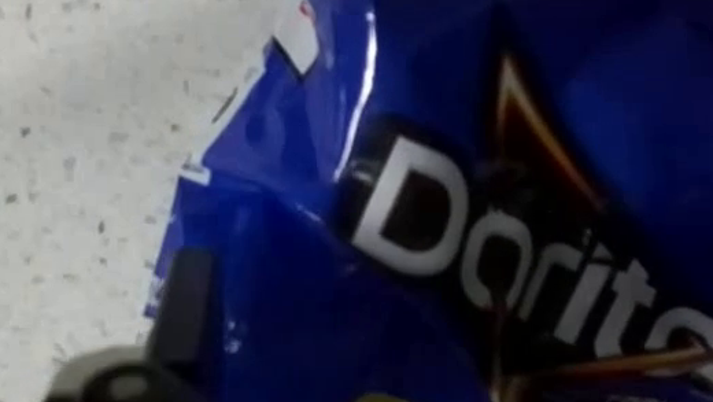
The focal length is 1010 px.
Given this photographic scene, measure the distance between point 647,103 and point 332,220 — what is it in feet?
0.168

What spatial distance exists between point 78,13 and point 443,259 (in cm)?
9.4

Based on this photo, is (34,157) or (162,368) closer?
(162,368)

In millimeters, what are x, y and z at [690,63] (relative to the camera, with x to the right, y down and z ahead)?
(51, -21, 157)

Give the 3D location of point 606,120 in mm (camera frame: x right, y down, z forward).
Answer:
(38, -12, 154)

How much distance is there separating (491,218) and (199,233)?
4.9cm

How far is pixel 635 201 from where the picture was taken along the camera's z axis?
155 millimetres

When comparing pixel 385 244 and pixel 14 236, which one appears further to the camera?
pixel 14 236

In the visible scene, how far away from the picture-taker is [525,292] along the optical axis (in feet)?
0.503

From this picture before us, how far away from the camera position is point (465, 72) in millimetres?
150

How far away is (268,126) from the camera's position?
16.2 centimetres

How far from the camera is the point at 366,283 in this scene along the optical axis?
0.494ft

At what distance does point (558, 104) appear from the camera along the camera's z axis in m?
0.153

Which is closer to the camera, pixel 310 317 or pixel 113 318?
pixel 310 317

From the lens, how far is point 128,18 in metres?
0.196

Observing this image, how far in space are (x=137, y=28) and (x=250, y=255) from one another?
6.4 centimetres

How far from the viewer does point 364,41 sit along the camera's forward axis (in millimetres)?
147

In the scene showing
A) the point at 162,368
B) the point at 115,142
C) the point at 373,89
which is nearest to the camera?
the point at 162,368

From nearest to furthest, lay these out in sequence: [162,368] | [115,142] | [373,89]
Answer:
1. [162,368]
2. [373,89]
3. [115,142]

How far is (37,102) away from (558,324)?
115mm

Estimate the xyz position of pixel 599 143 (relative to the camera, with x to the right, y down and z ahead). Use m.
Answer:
(0.037, -0.009, 0.154)

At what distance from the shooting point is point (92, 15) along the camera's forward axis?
19.6 cm

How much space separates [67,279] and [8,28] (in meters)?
0.056
